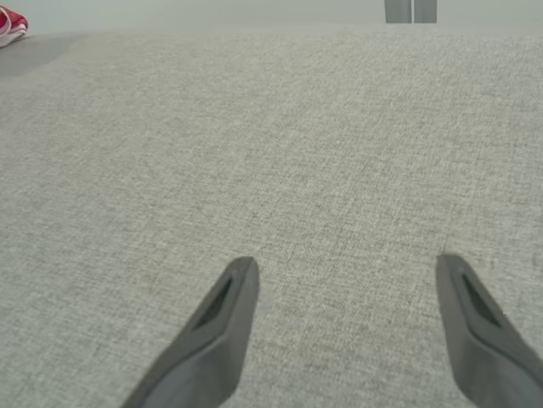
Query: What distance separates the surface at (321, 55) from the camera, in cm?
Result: Looks like 28.4 cm.
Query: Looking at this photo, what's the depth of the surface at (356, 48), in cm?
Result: About 28.5 cm from the camera.
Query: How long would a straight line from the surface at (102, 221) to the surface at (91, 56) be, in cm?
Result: I'd say 23.6 cm.
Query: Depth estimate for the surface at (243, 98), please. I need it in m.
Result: The camera is 0.254 m from the surface at (243, 98).
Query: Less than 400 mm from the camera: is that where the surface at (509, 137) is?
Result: yes
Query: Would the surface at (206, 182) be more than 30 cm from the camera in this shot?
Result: no
